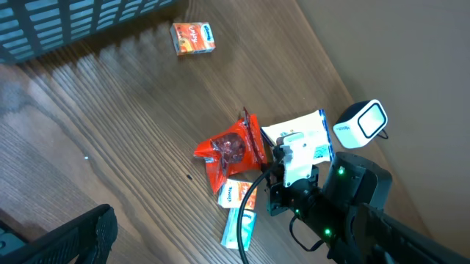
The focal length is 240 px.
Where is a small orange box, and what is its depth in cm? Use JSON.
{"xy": [192, 34], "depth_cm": 43.6}
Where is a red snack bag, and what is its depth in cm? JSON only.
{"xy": [232, 150], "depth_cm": 43.6}
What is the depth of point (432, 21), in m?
0.502
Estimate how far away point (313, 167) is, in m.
0.406
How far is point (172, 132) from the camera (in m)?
0.427
